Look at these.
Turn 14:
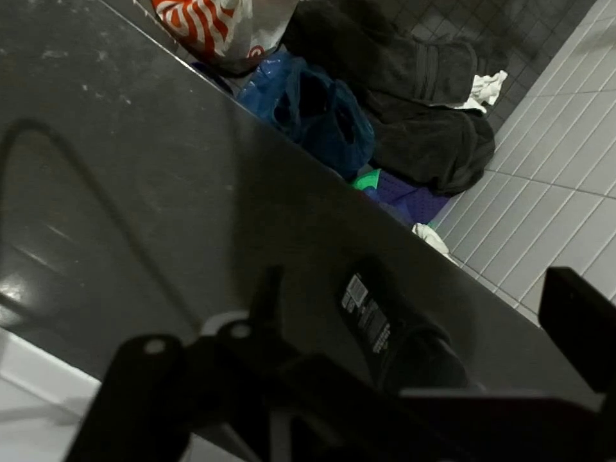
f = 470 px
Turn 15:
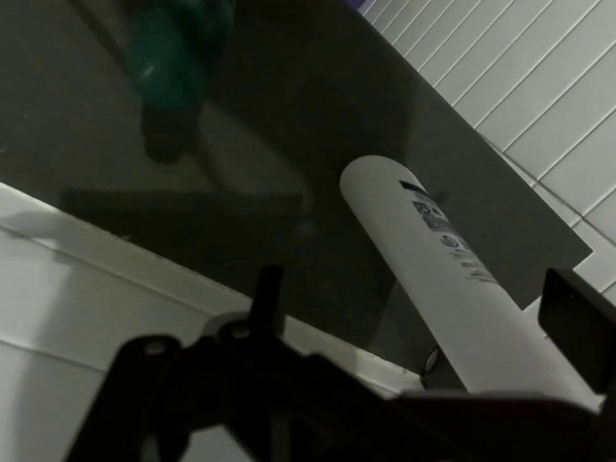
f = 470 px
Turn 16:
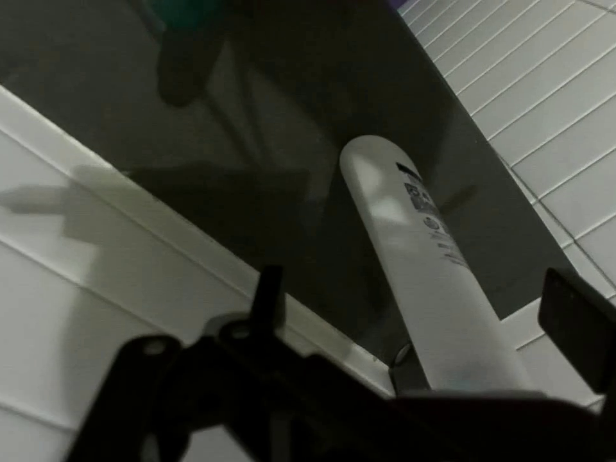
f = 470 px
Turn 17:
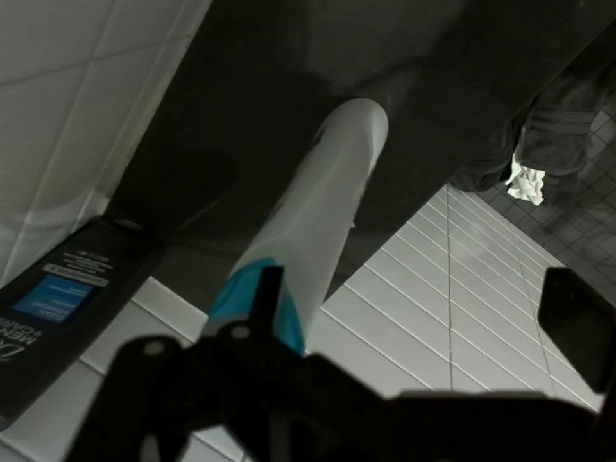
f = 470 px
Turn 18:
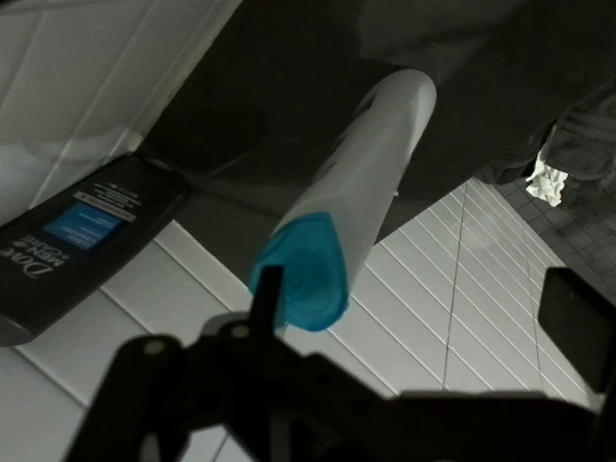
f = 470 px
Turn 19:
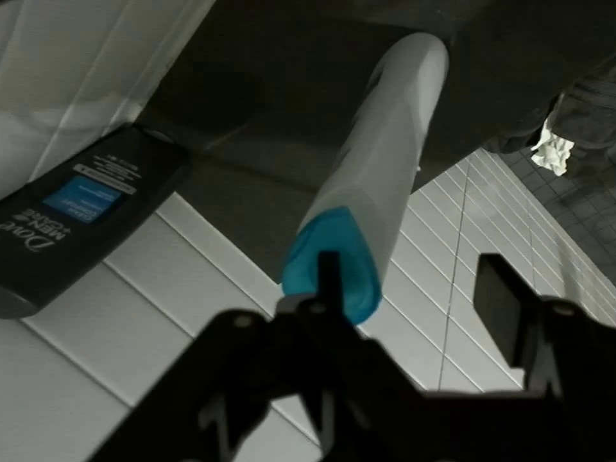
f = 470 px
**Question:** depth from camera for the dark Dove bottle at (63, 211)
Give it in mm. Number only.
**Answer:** 349

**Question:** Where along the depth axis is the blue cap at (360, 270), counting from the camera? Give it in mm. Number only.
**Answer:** 168

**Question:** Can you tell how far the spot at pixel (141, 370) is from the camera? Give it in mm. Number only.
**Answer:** 367

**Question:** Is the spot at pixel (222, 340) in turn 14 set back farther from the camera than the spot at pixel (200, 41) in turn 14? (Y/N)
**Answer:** N.

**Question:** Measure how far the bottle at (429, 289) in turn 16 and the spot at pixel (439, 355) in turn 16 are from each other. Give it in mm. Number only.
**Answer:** 37

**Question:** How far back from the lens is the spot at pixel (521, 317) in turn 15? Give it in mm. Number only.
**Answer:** 222

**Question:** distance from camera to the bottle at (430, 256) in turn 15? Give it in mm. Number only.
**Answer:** 255

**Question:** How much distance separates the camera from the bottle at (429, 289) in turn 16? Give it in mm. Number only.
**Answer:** 232

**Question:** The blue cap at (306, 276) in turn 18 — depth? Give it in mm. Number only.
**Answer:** 182

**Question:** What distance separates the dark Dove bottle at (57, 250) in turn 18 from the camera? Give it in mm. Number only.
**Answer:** 337

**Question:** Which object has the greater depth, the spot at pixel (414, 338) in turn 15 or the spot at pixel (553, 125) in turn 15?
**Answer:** spot at pixel (553, 125) in turn 15

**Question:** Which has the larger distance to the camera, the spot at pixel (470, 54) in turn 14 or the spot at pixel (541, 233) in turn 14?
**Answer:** spot at pixel (470, 54) in turn 14

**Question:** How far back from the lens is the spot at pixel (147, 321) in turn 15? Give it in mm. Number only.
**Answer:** 304

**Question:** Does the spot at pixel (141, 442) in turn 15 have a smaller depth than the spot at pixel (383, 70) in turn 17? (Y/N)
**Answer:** Y.

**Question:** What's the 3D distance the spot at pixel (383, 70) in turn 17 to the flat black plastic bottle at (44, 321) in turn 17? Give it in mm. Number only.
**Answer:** 297

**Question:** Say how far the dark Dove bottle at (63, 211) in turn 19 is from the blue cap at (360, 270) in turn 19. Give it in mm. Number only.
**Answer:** 268

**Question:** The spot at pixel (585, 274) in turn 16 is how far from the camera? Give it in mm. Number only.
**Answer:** 450

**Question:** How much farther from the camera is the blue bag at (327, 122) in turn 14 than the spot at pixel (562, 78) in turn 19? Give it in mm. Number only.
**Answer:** 683

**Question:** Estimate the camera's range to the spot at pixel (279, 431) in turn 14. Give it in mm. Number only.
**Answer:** 95

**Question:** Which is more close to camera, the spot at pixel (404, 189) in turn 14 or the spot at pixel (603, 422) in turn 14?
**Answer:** spot at pixel (603, 422) in turn 14

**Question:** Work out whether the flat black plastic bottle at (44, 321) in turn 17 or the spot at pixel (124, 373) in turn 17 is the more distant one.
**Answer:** flat black plastic bottle at (44, 321) in turn 17

